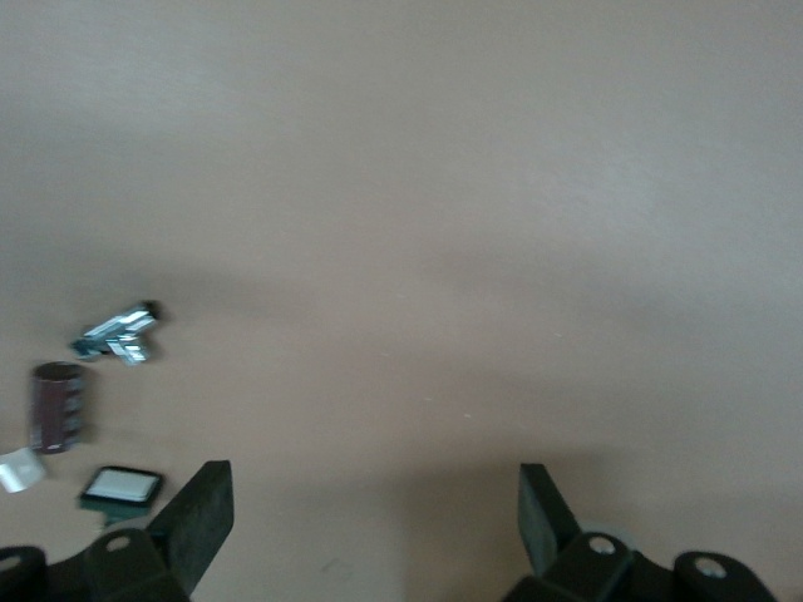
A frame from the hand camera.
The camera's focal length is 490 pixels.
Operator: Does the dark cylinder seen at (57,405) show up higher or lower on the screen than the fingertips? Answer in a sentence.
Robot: In the image, the dark cylinder seen at (57,405) appears higher than the fingertips.
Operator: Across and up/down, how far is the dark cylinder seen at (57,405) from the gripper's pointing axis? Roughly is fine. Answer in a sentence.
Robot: In the gripper frame, pointing the fingers straight at the dark cylinder seen at (57,405) calls for a shift of 9 in left and 1 in down.
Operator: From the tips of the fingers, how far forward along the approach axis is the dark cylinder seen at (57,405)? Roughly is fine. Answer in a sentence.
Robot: The forward distance from the fingertips along the tool axis to the dark cylinder seen at (57,405) is 7 in.
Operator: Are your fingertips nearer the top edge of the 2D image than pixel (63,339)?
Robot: No.
